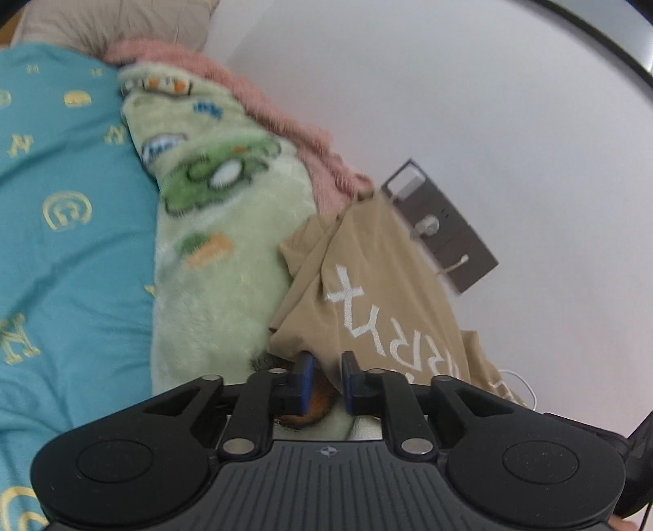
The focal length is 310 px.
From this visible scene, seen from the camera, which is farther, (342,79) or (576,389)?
(342,79)

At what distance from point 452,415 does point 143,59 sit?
817 millimetres

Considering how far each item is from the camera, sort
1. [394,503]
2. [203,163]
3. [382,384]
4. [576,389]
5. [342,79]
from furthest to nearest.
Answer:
[342,79], [576,389], [203,163], [382,384], [394,503]

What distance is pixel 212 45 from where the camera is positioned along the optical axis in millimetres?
847

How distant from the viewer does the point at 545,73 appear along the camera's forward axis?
0.338 metres

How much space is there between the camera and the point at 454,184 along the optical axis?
0.473 meters

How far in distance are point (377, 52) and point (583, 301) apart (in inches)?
25.71

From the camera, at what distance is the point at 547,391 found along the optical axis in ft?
1.331

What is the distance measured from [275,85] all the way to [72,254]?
74.5 cm

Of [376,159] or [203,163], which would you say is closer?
[203,163]

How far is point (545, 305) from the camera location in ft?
1.319

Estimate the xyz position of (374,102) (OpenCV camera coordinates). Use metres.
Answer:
(0.095, -0.380, 0.550)

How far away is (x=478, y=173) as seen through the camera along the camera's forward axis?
44.7 centimetres

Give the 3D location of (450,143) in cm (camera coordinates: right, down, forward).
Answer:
(21.5, -25.0, 46.8)

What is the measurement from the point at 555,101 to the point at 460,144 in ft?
0.690

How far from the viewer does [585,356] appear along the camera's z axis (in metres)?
0.367

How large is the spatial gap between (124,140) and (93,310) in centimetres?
34.9

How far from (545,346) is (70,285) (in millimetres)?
667

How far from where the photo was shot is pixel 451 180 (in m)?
0.474

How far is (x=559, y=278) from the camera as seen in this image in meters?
0.381

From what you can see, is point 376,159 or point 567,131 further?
point 376,159

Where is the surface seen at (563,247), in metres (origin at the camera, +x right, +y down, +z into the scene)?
(0.368, -0.059, 0.372)

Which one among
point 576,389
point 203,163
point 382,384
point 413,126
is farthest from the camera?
point 413,126
